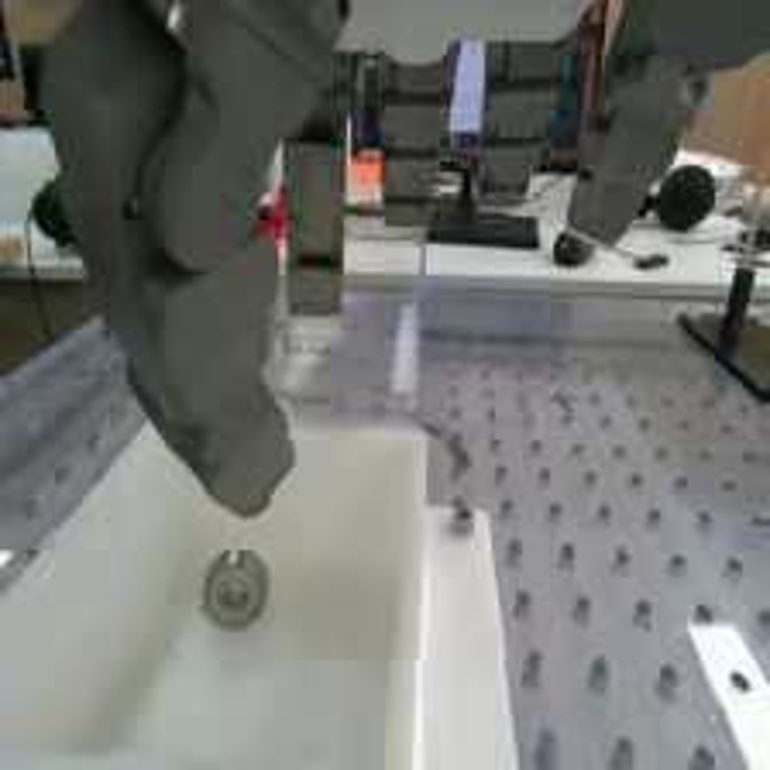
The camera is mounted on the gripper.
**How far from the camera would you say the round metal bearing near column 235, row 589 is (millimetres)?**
185 mm or so.

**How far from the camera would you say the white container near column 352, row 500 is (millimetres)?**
176 mm or so.

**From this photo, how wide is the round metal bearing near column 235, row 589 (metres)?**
roughly 0.024 m

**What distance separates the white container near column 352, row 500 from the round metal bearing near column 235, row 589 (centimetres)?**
Somewhere around 5.5 cm.

